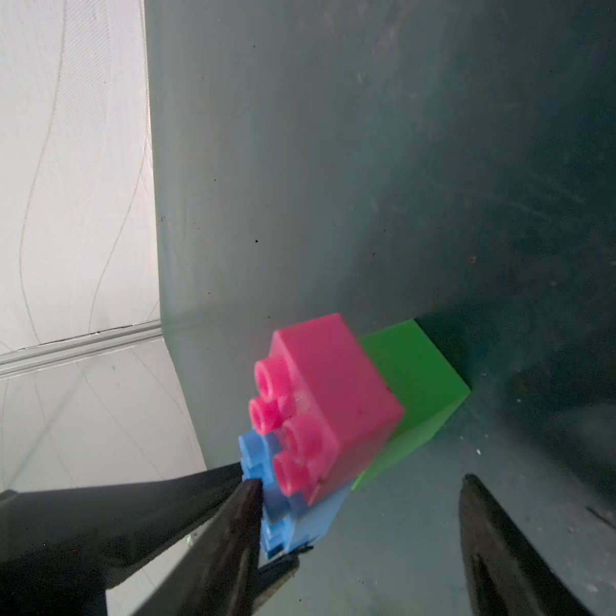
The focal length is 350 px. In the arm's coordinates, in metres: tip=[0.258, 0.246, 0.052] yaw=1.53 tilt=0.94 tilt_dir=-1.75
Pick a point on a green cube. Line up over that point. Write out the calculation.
Green cube: pixel (417, 383)
Where the gripper would land: (461, 429)
Gap right in the image: about -0.008 m
Gap up in the image: about 0.019 m
Image right, in the arm's axes = (cos(yaw), sin(yaw)) = (cos(1.53), sin(1.53)) = (0.041, 0.999)
Image up, in the arm's axes = (-sin(yaw), cos(yaw)) = (-0.999, 0.041)
Move = gap right * image right + gap up * image up = -0.008 * (0.041, 0.999) + 0.019 * (-0.999, 0.041) = (-0.019, -0.007) m
Goal = tip + move = (0.258, 0.246) + (-0.019, -0.007) = (0.239, 0.239) m
Length of the move = sqrt((-0.019)^2 + (-0.007)^2) = 0.02025 m
Lined up before moving (within 0.02 m)? 0.02025 >= 0.02, so no
